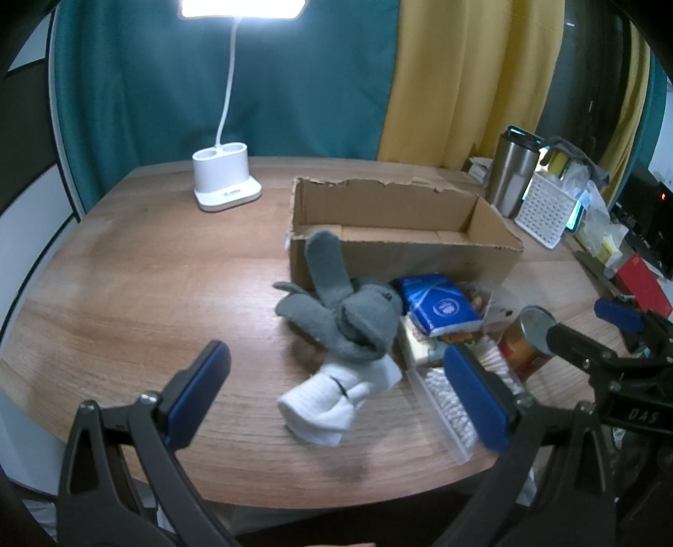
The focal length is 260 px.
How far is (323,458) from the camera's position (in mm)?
143

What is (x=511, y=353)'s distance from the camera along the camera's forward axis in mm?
174

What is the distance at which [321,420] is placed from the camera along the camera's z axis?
5.43 inches

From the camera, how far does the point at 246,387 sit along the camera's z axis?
0.17 metres

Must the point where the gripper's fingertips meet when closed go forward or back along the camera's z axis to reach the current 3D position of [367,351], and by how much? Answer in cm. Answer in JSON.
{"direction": "forward", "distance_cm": 3.2}

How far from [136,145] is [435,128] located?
27.43 inches

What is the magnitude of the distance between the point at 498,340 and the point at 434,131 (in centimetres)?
48.4

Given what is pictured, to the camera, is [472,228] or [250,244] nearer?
[250,244]

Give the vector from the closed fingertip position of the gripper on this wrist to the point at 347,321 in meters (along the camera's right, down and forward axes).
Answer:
(0.007, -0.002, 0.037)

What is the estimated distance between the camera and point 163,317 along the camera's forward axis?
0.677ft

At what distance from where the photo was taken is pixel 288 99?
42.0 centimetres

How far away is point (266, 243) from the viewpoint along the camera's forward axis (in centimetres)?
29.8

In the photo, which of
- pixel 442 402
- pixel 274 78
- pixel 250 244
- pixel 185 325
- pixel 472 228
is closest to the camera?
pixel 442 402

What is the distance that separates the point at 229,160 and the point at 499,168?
1.538 feet

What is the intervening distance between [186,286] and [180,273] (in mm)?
25

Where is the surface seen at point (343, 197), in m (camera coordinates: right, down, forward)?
(0.009, -0.090, 0.304)

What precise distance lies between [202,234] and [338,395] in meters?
0.26

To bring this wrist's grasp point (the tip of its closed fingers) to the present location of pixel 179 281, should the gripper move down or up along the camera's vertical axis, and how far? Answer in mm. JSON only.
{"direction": "up", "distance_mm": 24}

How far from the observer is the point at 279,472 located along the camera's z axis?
13.2 cm

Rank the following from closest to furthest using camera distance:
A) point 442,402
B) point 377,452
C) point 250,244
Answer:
1. point 377,452
2. point 442,402
3. point 250,244

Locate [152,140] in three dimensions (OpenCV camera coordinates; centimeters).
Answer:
(-42.1, -30.0, 41.6)

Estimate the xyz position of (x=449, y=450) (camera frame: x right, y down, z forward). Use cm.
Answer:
(8.7, 13.7, 14.7)

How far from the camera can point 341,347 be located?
16.8cm

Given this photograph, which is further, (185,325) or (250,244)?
(250,244)

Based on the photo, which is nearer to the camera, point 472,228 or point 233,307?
point 233,307

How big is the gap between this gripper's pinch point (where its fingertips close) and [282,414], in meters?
0.08

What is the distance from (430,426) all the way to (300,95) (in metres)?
0.55
